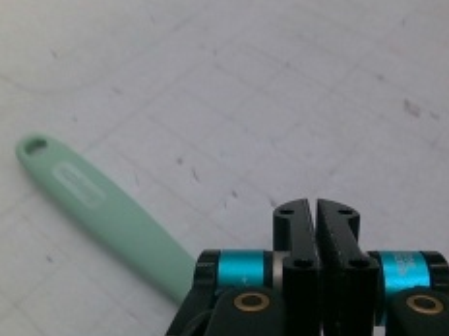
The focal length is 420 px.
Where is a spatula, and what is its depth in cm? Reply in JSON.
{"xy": [107, 221], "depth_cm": 14.3}
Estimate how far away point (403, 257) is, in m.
0.08
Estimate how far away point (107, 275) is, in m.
0.13
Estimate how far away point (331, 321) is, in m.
0.08
